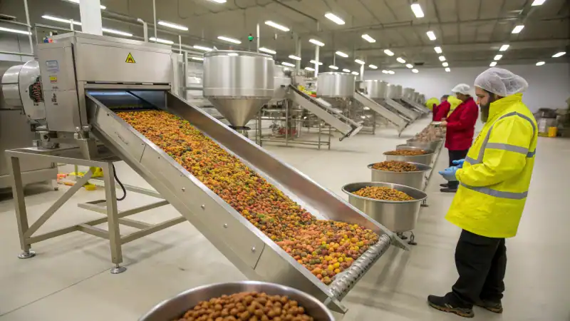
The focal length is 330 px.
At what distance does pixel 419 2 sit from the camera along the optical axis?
9.30 meters

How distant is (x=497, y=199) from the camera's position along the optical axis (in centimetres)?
189

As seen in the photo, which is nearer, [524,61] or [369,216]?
[369,216]

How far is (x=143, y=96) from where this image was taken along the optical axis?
3.37 metres

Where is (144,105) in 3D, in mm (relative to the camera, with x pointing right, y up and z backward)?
(-1415, 558, -3357)

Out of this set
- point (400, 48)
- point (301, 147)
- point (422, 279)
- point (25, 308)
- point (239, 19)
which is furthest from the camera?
point (400, 48)

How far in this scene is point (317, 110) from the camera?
26.5 ft

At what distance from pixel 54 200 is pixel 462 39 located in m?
16.5

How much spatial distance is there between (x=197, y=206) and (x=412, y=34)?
14.5 meters

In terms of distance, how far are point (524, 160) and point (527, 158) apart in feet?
0.32

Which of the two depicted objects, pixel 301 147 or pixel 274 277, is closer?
pixel 274 277

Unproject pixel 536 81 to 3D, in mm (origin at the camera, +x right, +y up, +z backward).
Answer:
(16454, 5158, -21766)

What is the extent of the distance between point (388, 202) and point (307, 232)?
745 mm

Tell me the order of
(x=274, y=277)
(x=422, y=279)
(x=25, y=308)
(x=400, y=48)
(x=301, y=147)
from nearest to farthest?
(x=274, y=277) < (x=25, y=308) < (x=422, y=279) < (x=301, y=147) < (x=400, y=48)

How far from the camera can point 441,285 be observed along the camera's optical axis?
2471mm

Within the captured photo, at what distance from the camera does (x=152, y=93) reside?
338 cm

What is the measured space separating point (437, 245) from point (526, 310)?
1.01 m

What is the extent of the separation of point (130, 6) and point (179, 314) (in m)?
10.7

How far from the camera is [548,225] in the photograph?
12.2 ft

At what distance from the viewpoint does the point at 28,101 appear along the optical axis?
2809 millimetres

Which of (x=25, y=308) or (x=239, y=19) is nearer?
(x=25, y=308)

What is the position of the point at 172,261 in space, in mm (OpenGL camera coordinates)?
(-938, -843, -2777)

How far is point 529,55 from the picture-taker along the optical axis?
1856 cm
